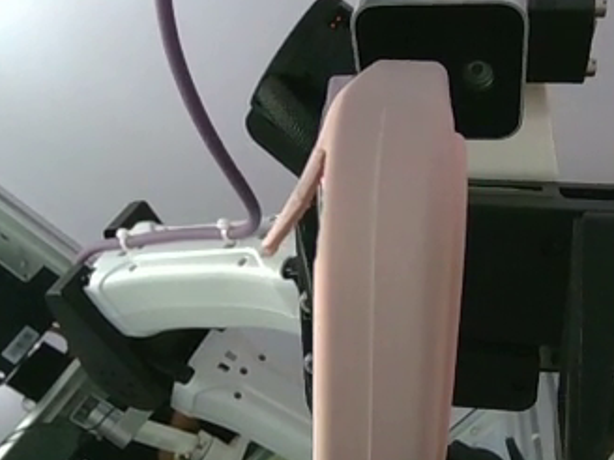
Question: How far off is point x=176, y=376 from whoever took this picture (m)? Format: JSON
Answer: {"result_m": 0.514}

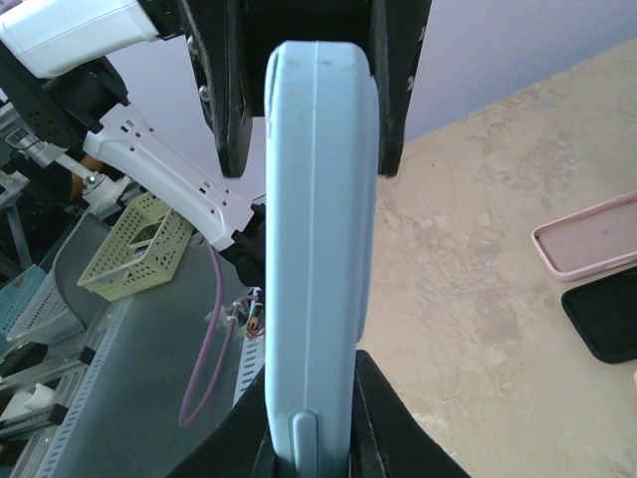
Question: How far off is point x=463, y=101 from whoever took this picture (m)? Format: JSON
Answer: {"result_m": 0.700}

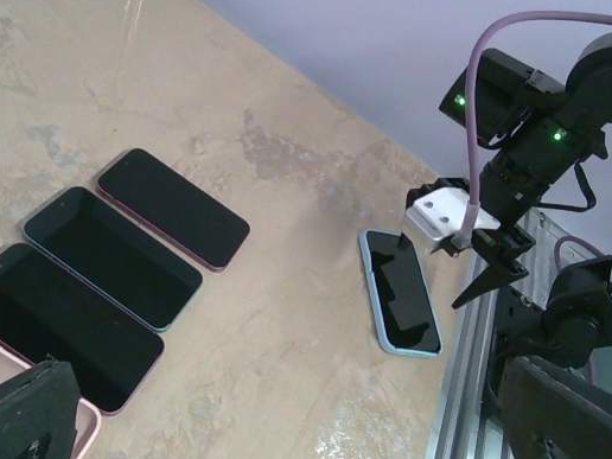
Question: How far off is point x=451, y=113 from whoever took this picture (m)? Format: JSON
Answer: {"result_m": 0.441}

